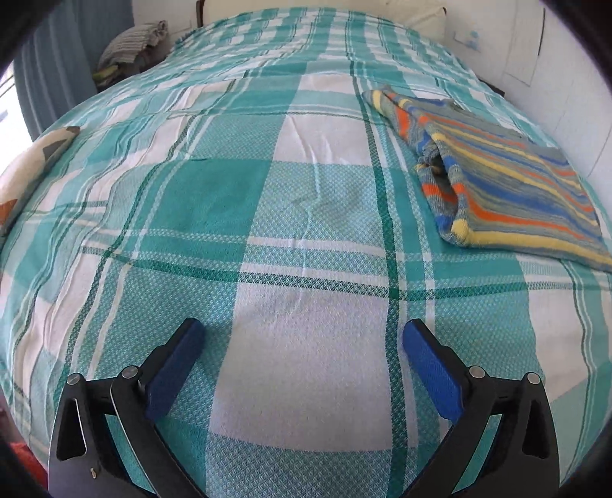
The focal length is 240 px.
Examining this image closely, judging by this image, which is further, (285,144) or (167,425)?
(285,144)

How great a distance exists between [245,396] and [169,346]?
0.116 feet

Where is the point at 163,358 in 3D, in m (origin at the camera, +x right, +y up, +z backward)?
(-0.050, -0.037, -0.068)

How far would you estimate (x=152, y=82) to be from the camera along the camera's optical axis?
15.65 inches

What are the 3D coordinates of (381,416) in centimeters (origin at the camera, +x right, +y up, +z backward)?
(3.1, -6.3, -7.2)

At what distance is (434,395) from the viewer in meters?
0.06

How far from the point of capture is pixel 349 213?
131 mm

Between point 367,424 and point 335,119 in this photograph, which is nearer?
point 367,424

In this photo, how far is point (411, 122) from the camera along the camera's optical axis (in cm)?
16.6

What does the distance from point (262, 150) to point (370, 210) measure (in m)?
0.09

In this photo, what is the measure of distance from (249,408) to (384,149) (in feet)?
0.64

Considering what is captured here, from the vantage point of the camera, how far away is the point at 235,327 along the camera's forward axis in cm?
9.4

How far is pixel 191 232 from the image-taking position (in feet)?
0.40

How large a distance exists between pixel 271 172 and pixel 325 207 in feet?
0.15

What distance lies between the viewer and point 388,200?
137 mm

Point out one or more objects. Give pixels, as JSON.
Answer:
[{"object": "striped knit garment", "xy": [505, 180]}, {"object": "patterned cushion", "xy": [34, 161]}]

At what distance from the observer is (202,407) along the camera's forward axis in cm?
7.4

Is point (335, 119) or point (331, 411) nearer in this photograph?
point (331, 411)
